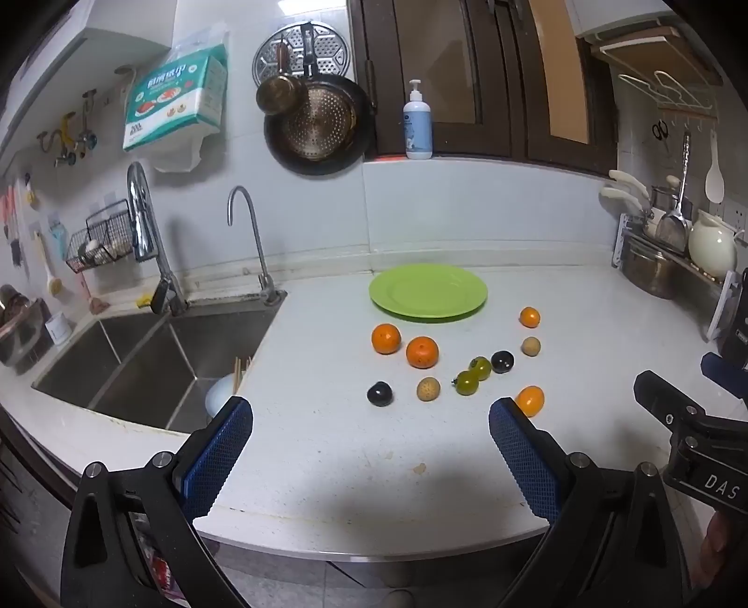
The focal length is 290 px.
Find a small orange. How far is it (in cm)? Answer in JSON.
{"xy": [529, 317], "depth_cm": 40.4}
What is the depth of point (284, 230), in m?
0.61
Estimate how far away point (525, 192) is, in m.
0.55
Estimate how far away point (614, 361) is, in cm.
31.4
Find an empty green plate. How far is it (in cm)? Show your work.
Location: (428, 290)
Endpoints: (368, 293), (487, 293)
Apparent span = 487 − 368 = 119 px
Physical span ≈ 21.5 cm
Depth = focal length × physical span / apparent span = 290 × 21.5 / 119 = 52.4 cm
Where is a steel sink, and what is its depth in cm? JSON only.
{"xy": [140, 365], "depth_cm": 48.7}
